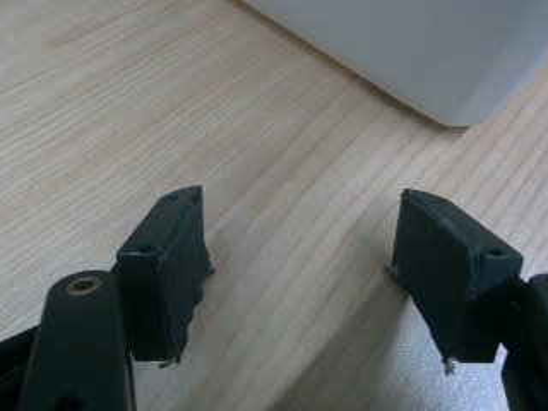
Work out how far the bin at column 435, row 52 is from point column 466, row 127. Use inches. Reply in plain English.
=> A straight line from the bin at column 435, row 52 to point column 466, row 127 would be 1.5 inches long.
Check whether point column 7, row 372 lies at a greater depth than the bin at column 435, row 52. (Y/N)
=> N.
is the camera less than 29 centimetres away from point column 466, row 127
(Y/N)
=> Y.
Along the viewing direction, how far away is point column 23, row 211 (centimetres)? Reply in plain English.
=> Measured from the camera, point column 23, row 211 is 11.3 centimetres away.
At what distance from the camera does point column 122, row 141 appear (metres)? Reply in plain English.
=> The distance from the camera to point column 122, row 141 is 0.126 metres.
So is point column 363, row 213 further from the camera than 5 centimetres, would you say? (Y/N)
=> Y.
